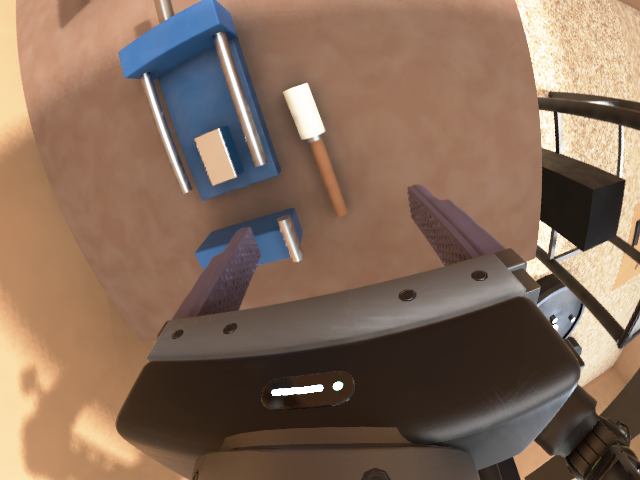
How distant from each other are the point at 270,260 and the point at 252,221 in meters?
0.052

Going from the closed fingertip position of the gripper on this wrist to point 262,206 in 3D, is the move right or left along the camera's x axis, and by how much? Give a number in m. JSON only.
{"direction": "left", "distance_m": 0.072}

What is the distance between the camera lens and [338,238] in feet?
1.038

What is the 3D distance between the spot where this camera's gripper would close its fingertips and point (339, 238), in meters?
0.132

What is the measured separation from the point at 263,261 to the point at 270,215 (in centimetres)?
5.2

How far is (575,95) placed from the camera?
67.6 centimetres

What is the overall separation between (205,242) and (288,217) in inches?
3.98

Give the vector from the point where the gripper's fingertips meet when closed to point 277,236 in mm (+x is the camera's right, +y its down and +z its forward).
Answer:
(-44, 9, 51)

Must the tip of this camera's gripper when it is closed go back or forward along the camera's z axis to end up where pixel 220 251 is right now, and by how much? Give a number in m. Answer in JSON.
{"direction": "forward", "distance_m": 0.058}

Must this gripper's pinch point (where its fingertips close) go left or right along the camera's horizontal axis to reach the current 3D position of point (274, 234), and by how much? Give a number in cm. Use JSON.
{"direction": "left", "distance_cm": 4.7}

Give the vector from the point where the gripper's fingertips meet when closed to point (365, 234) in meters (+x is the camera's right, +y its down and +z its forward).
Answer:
(0.045, 0.006, 0.128)

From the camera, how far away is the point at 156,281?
35.3 centimetres

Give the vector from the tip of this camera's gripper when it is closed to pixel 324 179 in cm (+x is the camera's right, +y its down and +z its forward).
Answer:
(-0.3, -4.9, 8.6)

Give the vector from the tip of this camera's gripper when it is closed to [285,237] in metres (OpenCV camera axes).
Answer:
(-0.036, 0.010, 0.042)

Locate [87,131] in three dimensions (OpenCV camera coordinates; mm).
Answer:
(-308, -144, 249)

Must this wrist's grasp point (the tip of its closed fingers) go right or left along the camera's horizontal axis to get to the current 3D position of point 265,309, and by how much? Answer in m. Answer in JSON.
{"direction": "left", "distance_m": 0.023}

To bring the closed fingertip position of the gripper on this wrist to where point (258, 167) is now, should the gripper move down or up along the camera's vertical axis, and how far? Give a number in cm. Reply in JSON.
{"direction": "up", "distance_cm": 5.9}

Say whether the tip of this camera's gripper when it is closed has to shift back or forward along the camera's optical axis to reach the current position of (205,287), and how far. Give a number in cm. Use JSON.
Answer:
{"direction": "back", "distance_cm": 6.2}

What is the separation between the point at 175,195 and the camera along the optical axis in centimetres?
29.3

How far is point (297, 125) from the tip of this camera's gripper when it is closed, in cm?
11.4
